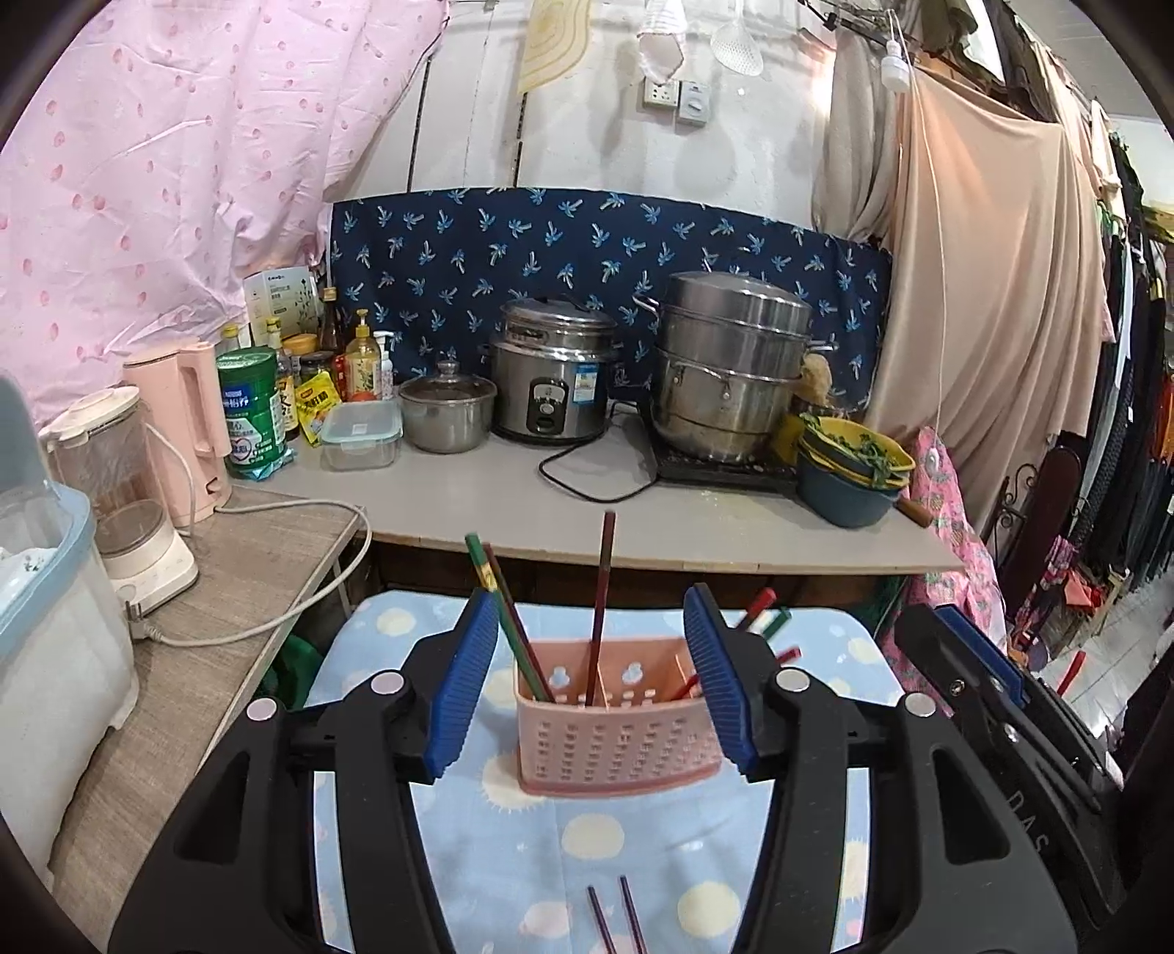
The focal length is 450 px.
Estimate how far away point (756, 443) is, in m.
0.784
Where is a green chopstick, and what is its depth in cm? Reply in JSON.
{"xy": [478, 561], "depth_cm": 27.0}
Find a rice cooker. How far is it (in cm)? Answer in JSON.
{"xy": [552, 352], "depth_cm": 78.1}
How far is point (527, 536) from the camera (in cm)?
60.5
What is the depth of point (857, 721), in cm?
6.6
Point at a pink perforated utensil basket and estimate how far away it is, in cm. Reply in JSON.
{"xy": [637, 743], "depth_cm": 28.2}
